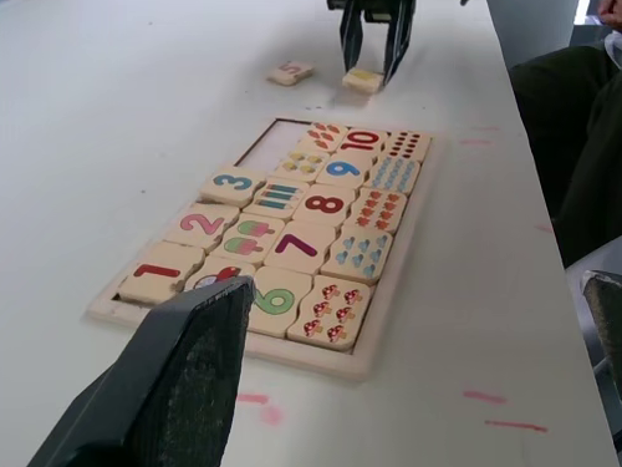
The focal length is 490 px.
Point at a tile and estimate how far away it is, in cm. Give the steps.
Position in the image: (329, 321)
Edges: (301, 303), (360, 322)
Size in pixels = √((360 − 301)² + (322 − 303)²) = 62 px
True size ≈ 2.8 cm
Distance from the camera = focal length × true size / size in pixels = 490 × 2.8 / 62 = 22.1 cm
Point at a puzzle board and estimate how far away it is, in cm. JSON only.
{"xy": [312, 214], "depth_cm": 26.2}
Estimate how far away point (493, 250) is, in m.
0.250
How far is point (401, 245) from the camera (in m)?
0.248
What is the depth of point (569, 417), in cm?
18.0
